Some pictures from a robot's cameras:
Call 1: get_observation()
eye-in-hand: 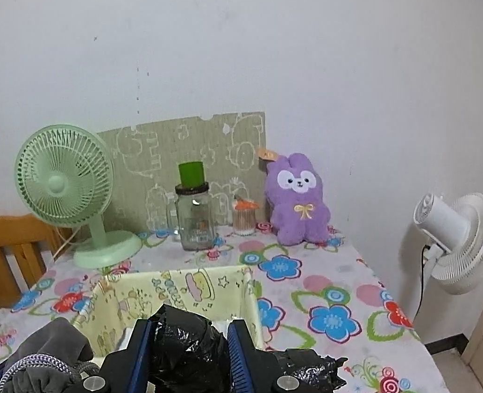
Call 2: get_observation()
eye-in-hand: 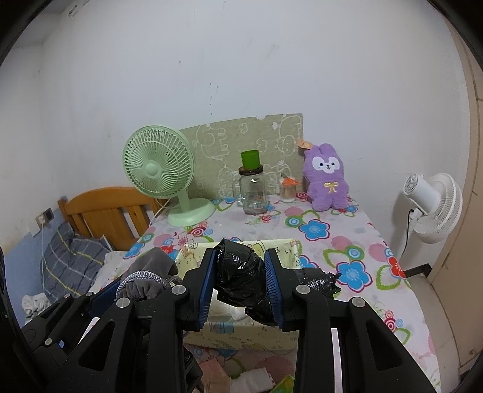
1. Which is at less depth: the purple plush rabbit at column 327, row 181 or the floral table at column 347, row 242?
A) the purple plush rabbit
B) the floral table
B
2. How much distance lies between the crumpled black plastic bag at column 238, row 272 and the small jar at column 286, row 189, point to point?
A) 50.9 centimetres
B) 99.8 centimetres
A
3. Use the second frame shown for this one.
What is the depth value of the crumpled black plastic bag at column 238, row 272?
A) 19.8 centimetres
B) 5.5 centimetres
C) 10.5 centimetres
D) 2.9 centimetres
C
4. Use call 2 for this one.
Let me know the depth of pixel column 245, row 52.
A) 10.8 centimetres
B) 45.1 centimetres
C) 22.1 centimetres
B
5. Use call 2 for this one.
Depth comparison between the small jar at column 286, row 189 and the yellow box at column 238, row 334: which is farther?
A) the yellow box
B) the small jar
B
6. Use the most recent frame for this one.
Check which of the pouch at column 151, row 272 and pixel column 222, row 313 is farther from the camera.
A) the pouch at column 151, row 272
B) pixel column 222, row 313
B
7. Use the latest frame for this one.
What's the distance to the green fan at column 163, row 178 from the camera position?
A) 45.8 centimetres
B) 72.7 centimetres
A
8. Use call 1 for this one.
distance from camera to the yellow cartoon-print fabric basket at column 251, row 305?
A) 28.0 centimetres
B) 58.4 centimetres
A
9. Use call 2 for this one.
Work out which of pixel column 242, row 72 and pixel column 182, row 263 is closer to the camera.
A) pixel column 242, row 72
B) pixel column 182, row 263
B
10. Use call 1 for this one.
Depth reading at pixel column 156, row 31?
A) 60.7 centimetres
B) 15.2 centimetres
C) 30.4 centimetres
A
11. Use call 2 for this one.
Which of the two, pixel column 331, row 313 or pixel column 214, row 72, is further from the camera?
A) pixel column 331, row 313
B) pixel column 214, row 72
B
